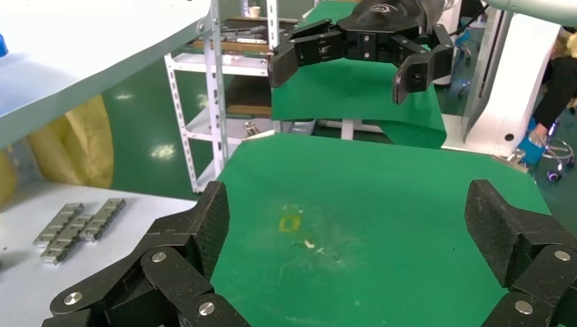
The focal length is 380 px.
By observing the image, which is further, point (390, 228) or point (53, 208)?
point (53, 208)

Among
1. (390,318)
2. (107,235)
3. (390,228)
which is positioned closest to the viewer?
(390,318)

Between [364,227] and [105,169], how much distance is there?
60.9 centimetres

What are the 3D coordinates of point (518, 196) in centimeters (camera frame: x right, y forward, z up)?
(42.4, 65.5, -6.1)

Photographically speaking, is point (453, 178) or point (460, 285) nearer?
point (460, 285)

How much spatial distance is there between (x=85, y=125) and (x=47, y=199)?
0.17 meters

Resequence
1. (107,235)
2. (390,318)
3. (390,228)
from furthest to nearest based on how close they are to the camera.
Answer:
(107,235)
(390,228)
(390,318)

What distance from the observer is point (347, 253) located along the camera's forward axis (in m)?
0.55

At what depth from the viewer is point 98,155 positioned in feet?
2.79

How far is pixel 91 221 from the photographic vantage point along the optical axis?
2.405 ft

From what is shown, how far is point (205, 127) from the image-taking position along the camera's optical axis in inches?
73.06

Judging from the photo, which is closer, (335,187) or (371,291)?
(371,291)

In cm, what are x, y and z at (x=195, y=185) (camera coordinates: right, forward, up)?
(-46.2, 194.1, -11.1)

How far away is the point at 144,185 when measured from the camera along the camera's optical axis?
2023mm

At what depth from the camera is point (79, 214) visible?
0.76 m

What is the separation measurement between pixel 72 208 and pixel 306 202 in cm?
46.6

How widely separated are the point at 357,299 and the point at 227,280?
0.565ft

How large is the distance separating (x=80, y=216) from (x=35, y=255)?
0.10 meters

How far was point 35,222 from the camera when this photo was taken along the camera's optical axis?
746mm

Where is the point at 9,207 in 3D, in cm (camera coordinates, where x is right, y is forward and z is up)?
(-54.8, 78.5, -8.7)

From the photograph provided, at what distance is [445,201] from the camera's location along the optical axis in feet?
2.12

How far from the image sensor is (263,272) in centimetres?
51.7

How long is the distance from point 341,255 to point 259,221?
0.14m
